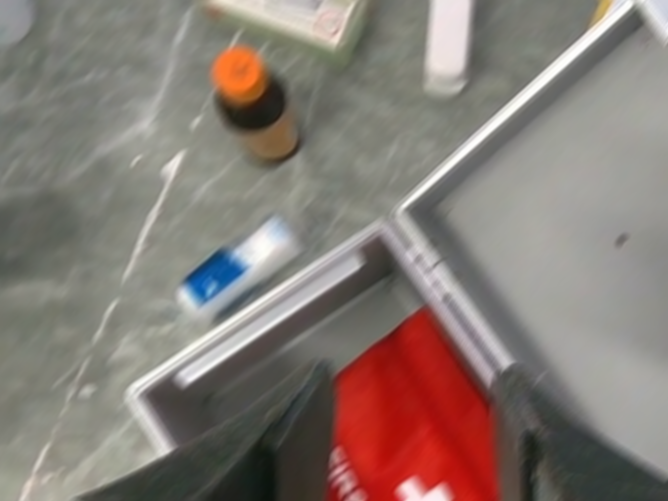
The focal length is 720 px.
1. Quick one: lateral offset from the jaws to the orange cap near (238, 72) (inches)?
left by 4.5 in
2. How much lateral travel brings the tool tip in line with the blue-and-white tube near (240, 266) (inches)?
left by 4.9 in
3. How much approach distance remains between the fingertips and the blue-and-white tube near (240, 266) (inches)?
8.7 in
